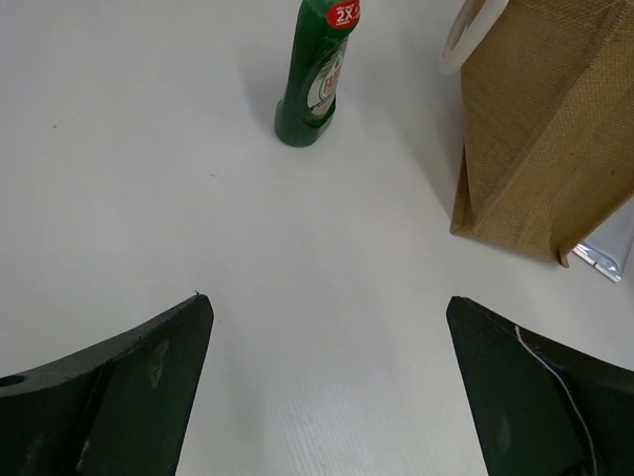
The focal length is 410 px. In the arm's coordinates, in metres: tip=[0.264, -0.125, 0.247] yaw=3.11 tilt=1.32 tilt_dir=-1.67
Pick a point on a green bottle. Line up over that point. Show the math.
Green bottle: at (313, 79)
Going straight down, the gripper lands at: (269, 392)
Error right in the image ≈ 0.010 m
Error up in the image ≈ 0.267 m
Image right, in the arm's axes = (cos(yaw), sin(yaw)) = (cos(3.11), sin(3.11)) = (-1.000, 0.032)
Image up, in the arm's axes = (-sin(yaw), cos(yaw)) = (-0.032, -1.000)
Move = error right · image right + error up · image up = 0.010 · (-1.000, 0.032) + 0.267 · (-0.032, -1.000) = (-0.019, -0.267) m
Goal = tip + move = (0.264, -0.125) + (-0.019, -0.267) = (0.245, -0.392) m
Length of the move = √((-0.019)² + (-0.267)²) = 0.268 m
Already lined up (within 0.02 m)? 0.268 ≥ 0.02, so no
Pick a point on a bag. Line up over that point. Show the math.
Bag: at (556, 126)
Going straight down, the gripper lands at: (269, 392)
Error right in the image ≈ 0.215 m
Error up in the image ≈ 0.207 m
Image right, in the arm's axes = (cos(yaw), sin(yaw)) = (cos(3.11), sin(3.11)) = (-1.000, 0.032)
Image up, in the arm's axes = (-sin(yaw), cos(yaw)) = (-0.032, -1.000)
Move = error right · image right + error up · image up = 0.215 · (-1.000, 0.032) + 0.207 · (-0.032, -1.000) = (-0.222, -0.200) m
Goal = tip + move = (0.264, -0.125) + (-0.222, -0.200) = (0.042, -0.325) m
Length of the move = √((-0.222)² + (-0.200)²) = 0.299 m
Already lined up (within 0.02 m)? 0.299 ≥ 0.02, so no
